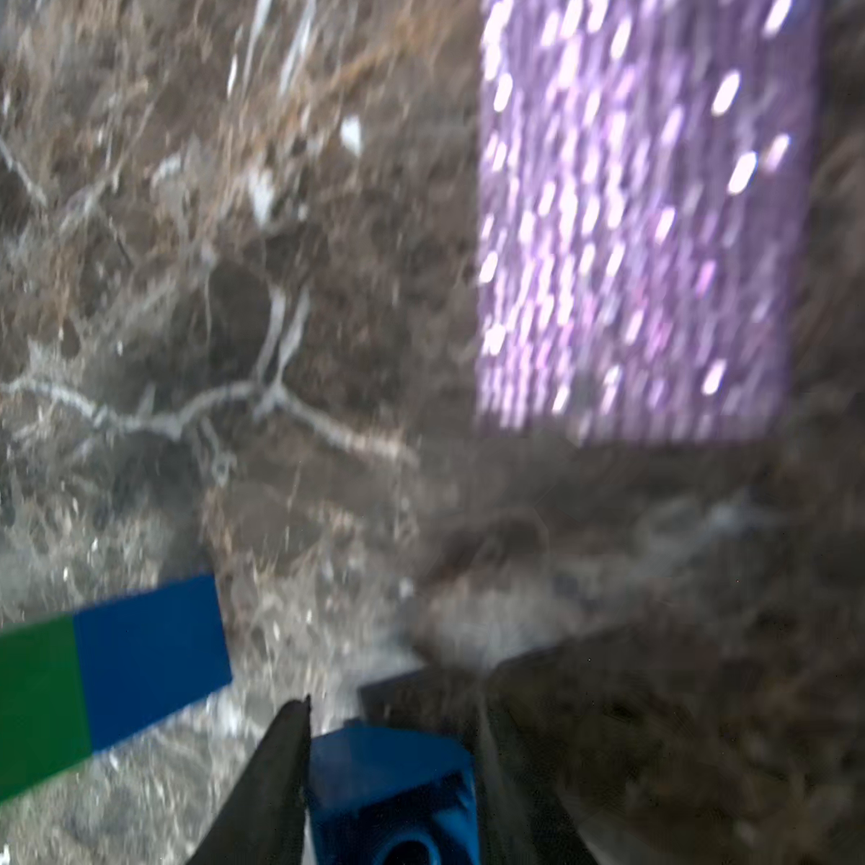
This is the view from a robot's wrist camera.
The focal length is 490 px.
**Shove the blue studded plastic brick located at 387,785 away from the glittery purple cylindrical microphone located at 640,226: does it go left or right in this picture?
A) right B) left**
B

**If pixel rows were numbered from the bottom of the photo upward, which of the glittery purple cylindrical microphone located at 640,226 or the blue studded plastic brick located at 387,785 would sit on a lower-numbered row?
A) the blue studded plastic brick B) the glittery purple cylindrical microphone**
A

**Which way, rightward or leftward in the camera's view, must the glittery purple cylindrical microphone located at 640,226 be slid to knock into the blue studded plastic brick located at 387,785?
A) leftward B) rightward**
A

